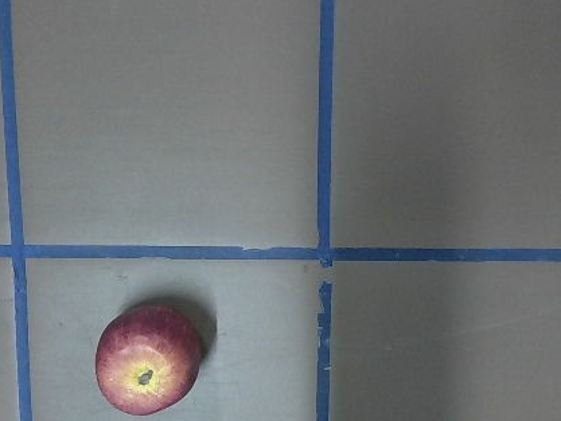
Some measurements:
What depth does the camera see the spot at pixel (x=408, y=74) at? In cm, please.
roughly 45.2 centimetres
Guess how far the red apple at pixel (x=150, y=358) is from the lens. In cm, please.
roughly 41.4 centimetres
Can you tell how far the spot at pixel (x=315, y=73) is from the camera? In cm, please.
roughly 45.2 centimetres
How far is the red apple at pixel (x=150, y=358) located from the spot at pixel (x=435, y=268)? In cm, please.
roughly 21.6 centimetres
